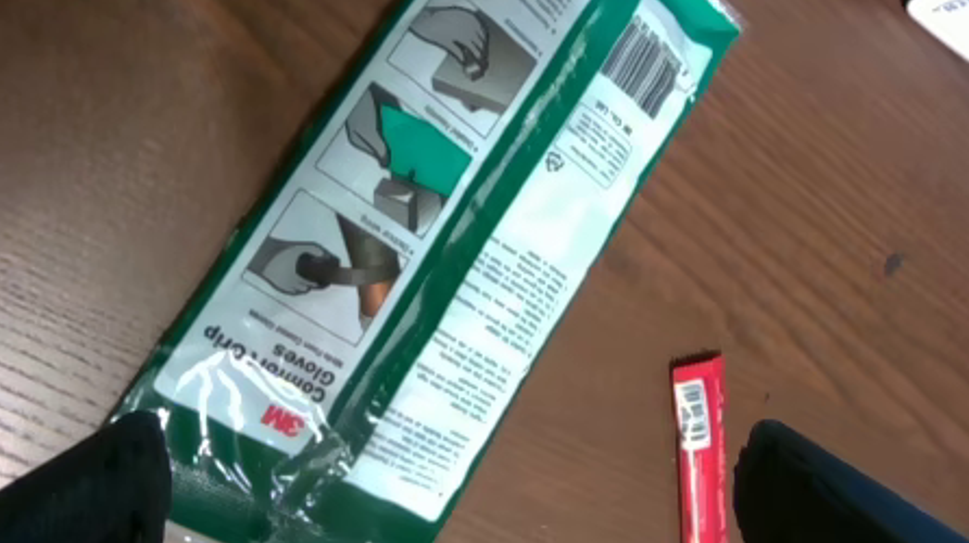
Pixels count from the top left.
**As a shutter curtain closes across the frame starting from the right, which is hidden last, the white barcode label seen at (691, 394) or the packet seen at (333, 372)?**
The packet

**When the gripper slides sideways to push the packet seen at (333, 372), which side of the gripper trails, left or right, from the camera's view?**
Right

